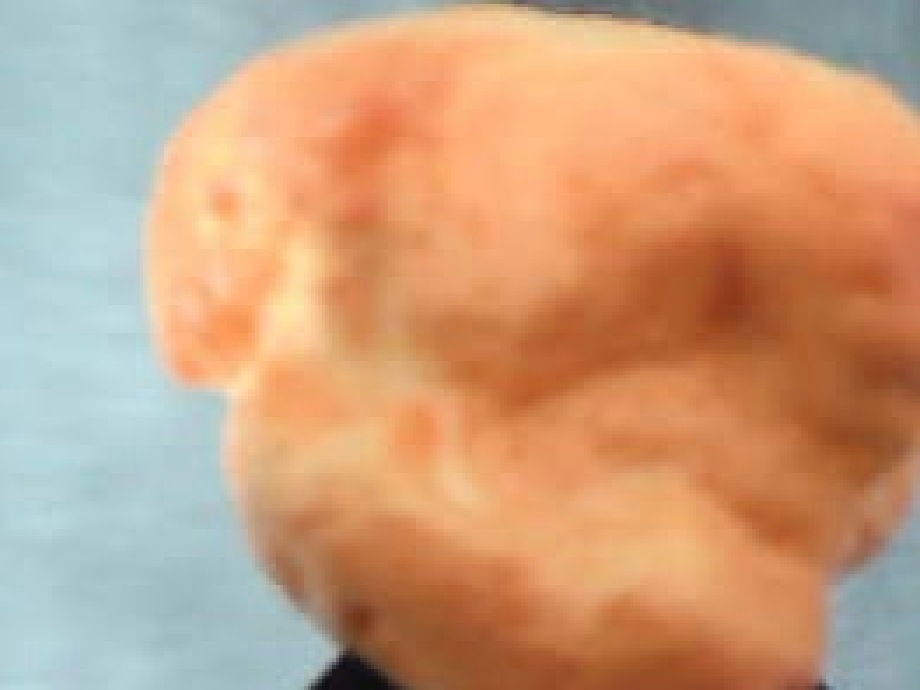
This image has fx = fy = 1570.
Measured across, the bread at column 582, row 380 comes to 5 cm.
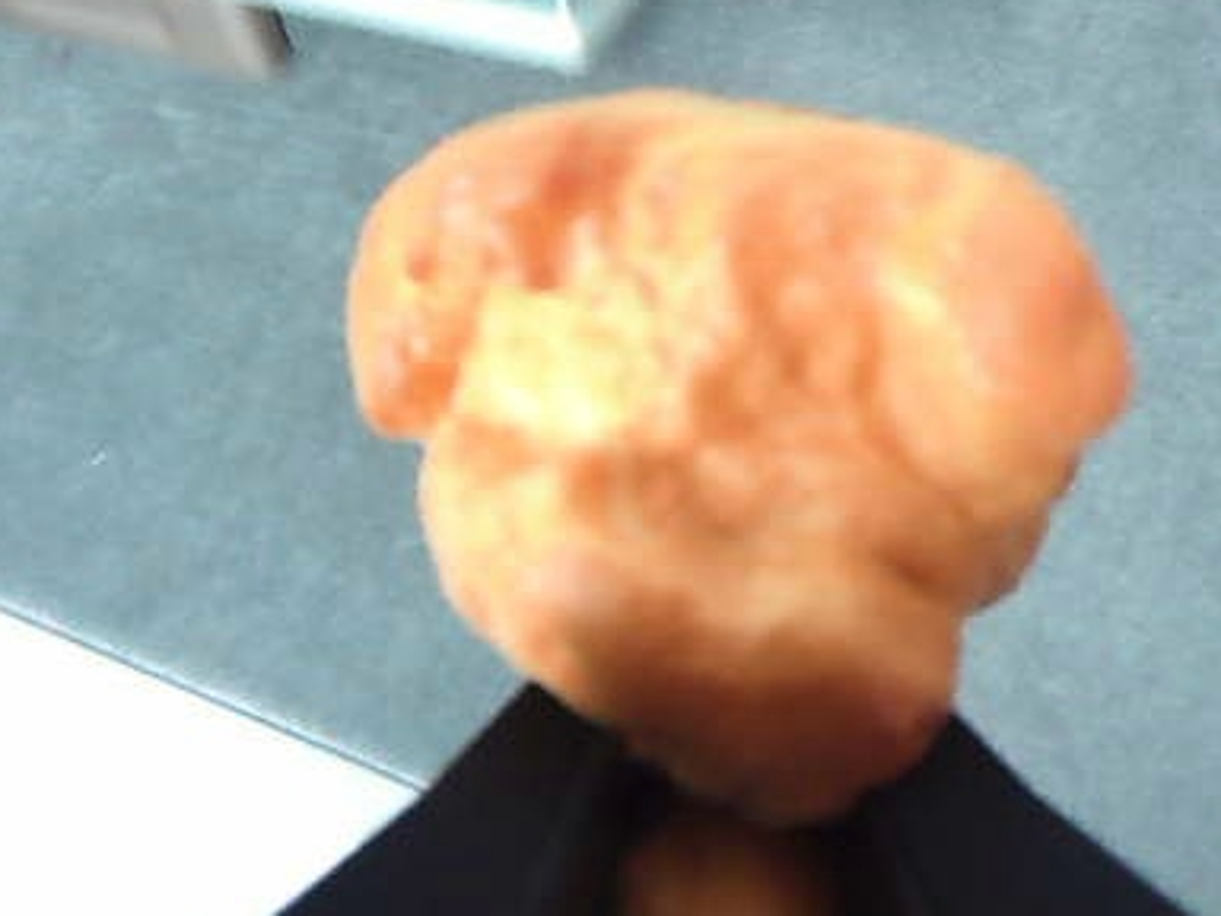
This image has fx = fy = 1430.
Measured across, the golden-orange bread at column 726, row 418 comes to 5 cm.
